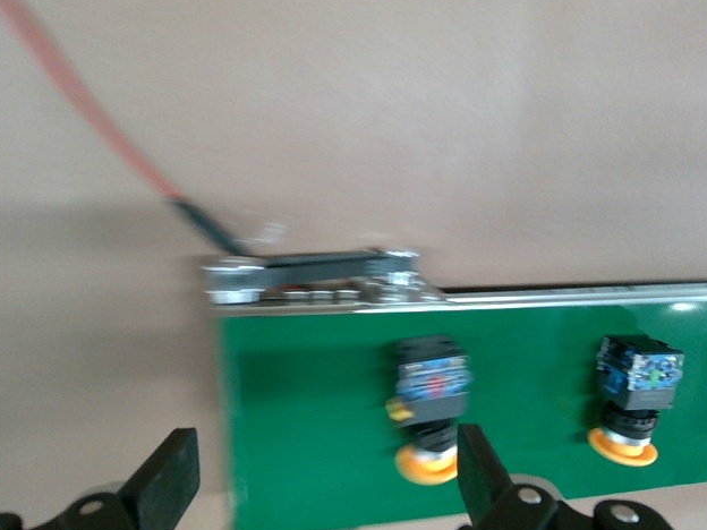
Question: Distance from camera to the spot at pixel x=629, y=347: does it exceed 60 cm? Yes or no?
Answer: no

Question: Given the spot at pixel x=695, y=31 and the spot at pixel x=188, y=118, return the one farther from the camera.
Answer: spot at pixel x=695, y=31

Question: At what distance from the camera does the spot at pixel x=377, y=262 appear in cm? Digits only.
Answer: 27.0

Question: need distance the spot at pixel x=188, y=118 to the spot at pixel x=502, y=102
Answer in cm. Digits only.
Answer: 20.9

